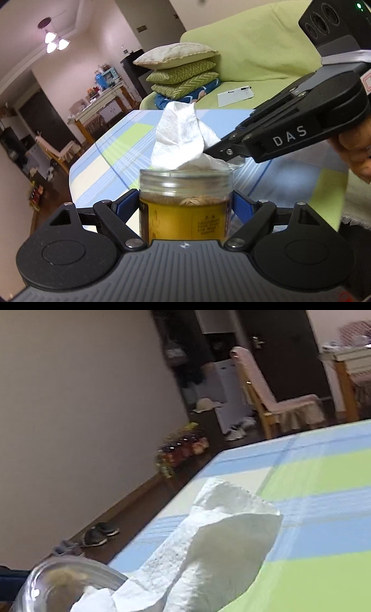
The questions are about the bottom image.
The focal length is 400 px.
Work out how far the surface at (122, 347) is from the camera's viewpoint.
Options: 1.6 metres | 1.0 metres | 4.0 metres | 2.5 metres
4.0 metres
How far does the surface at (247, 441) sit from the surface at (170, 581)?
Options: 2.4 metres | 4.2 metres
4.2 metres
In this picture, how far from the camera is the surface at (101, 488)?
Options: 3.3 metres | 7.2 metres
3.3 metres
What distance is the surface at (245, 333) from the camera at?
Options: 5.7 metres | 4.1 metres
5.7 metres
